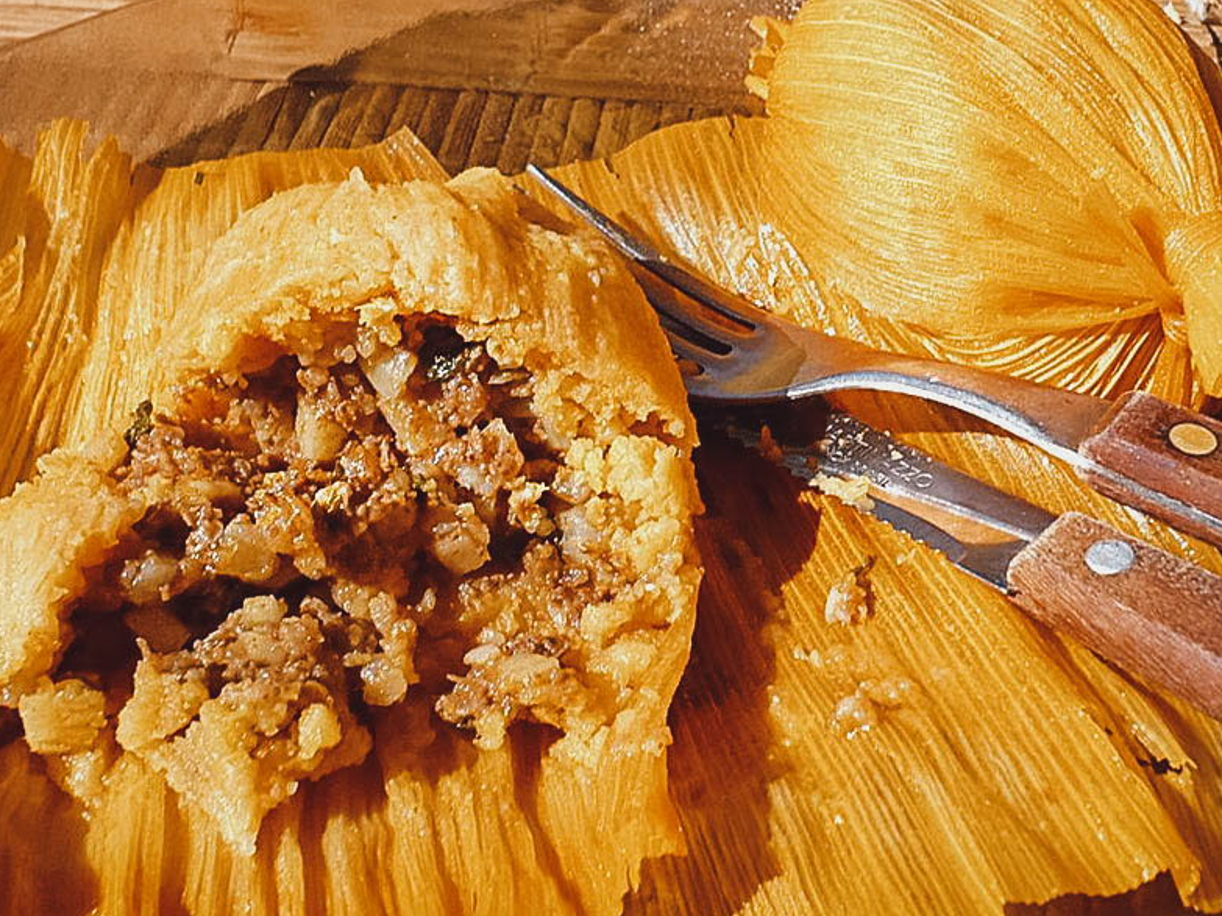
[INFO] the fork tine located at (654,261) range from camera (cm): 36.2
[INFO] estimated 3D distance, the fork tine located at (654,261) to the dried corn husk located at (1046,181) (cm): 6.9
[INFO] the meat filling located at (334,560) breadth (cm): 8.2
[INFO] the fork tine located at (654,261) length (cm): 4.9
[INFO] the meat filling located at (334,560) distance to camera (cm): 30.1
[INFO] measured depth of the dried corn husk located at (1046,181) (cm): 34.7
